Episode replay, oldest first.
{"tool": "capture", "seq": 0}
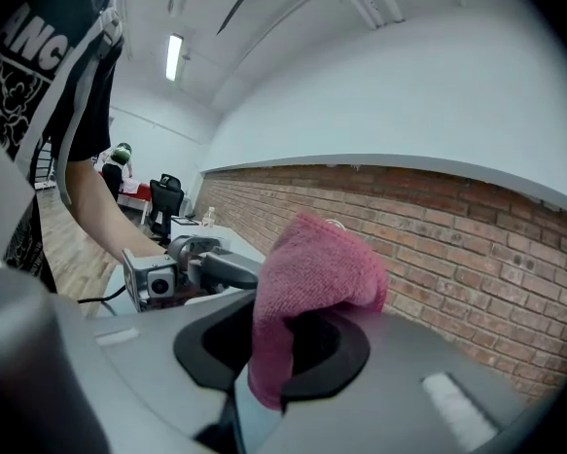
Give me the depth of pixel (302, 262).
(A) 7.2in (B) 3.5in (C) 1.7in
B
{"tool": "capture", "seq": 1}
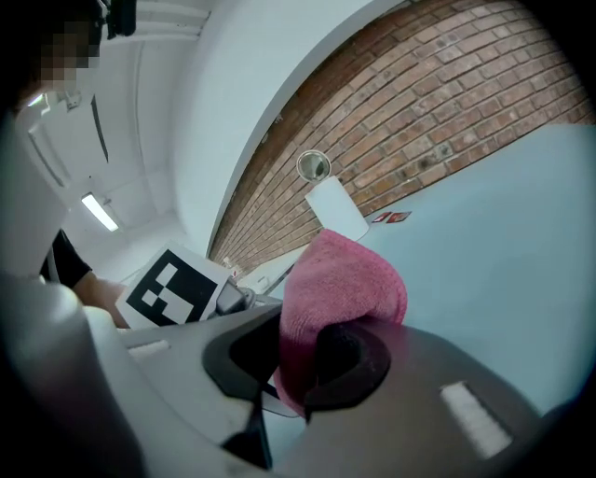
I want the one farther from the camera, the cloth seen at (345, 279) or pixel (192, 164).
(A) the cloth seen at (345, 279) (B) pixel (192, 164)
B
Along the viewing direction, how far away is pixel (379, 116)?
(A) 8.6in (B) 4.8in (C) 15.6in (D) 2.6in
C
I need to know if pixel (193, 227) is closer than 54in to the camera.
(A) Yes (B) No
B
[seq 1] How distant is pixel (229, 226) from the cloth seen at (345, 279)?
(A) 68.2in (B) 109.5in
A
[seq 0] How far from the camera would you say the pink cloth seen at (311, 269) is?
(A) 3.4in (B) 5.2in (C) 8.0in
A
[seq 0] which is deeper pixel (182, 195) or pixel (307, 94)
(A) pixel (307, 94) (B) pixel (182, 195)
B
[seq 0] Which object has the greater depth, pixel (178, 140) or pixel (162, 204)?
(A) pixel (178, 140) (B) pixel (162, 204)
A
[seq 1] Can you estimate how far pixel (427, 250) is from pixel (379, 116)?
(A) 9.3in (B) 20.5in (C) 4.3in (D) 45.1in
B
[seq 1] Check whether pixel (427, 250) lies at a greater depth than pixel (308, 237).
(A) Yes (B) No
B
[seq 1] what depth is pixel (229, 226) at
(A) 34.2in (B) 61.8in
B
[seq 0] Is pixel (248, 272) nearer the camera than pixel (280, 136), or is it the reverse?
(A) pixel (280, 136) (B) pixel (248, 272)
B
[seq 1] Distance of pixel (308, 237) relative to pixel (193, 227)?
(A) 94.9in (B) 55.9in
A
